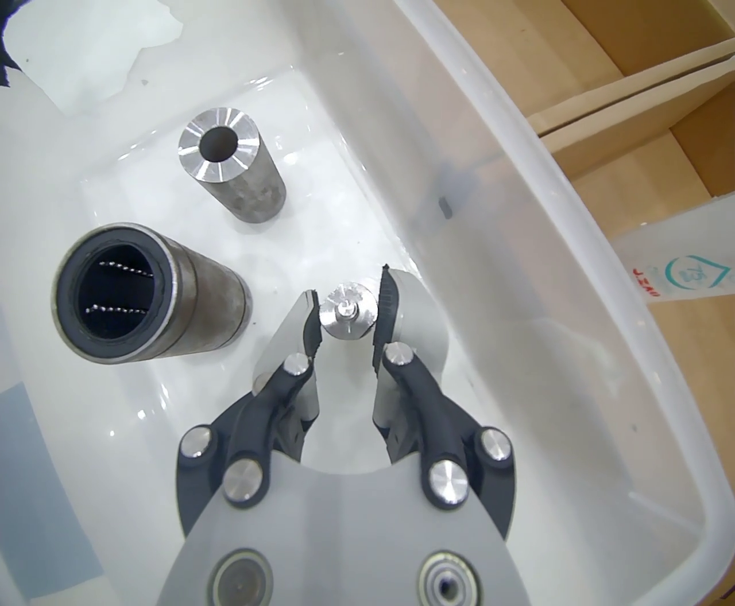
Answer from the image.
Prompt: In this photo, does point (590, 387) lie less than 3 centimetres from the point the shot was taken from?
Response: no

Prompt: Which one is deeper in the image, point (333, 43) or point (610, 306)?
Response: point (333, 43)

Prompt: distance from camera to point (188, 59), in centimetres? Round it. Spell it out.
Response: fifteen centimetres

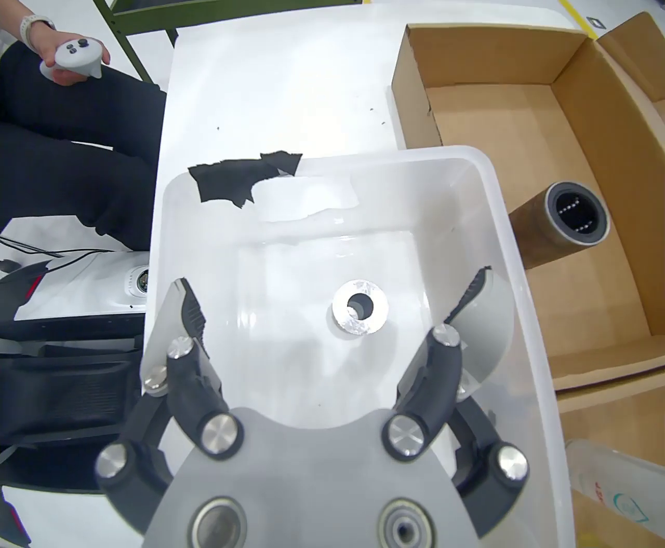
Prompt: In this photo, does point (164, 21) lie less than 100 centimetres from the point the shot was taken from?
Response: yes

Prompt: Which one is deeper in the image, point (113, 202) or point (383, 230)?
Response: point (113, 202)

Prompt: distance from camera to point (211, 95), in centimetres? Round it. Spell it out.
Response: twenty-nine centimetres

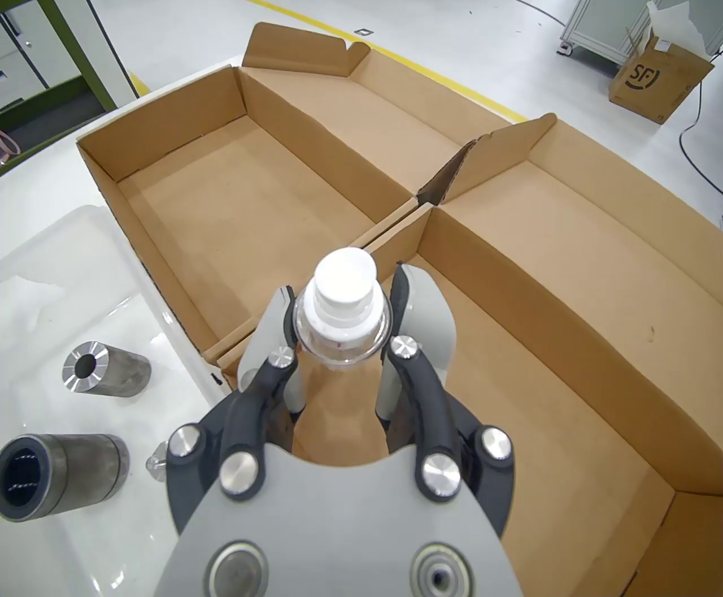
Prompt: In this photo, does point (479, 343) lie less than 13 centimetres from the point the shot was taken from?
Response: no

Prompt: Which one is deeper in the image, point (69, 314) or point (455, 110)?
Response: point (455, 110)

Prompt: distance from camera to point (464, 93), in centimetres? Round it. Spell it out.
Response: one hundred forty-two centimetres

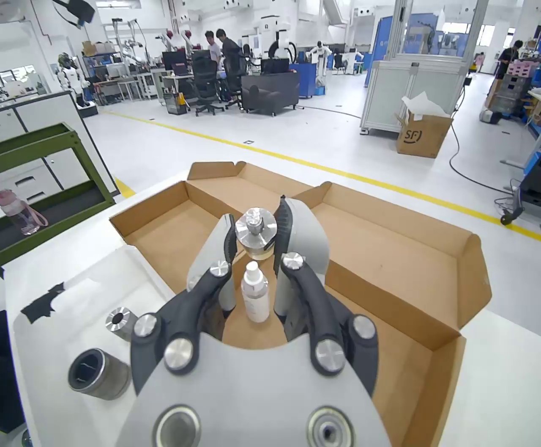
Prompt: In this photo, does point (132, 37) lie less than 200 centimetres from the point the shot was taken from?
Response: no

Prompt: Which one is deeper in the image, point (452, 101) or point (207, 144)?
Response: point (207, 144)

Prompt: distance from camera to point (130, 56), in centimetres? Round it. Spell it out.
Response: four hundred eighty-four centimetres

